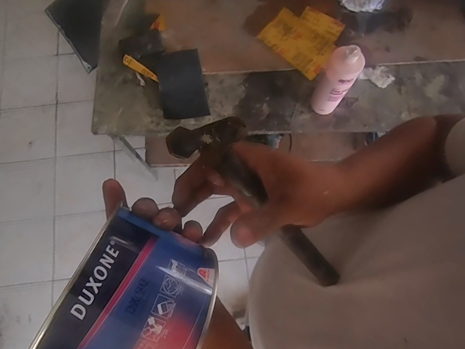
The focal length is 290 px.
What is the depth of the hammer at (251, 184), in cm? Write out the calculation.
Edges: (169, 133), (339, 280)
Physical size across the view ≈ 20.8 cm
Size in the image = √((339 − 169)² + (280 − 133)²) = 225 px
Depth = focal length × physical size ÷ size in the image = 290 × 20.8 ÷ 225 = 26.8 cm
